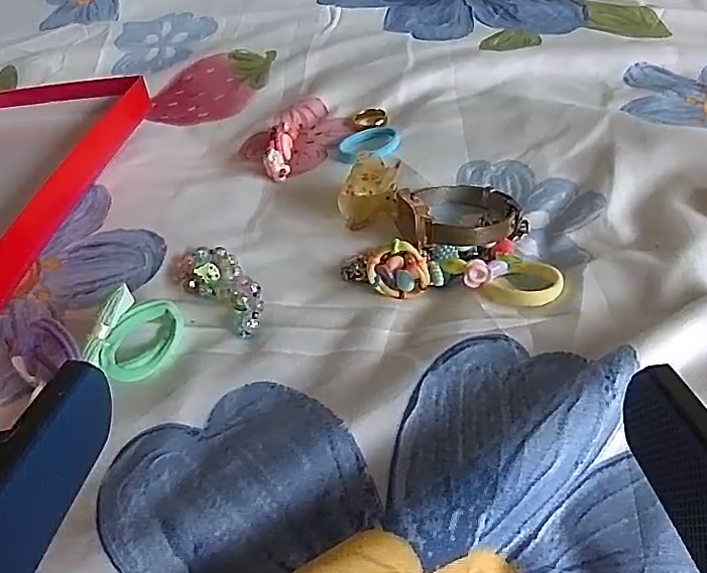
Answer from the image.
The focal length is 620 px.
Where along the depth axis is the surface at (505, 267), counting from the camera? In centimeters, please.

Approx. 28.3 cm.

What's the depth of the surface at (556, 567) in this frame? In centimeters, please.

Approx. 17.7 cm.

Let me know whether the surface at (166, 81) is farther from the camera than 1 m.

No.

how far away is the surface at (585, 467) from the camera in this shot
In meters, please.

Approx. 0.194 m.

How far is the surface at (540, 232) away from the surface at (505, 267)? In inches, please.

Approx. 1.7 in.

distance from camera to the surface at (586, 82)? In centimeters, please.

Approx. 41.8 cm.

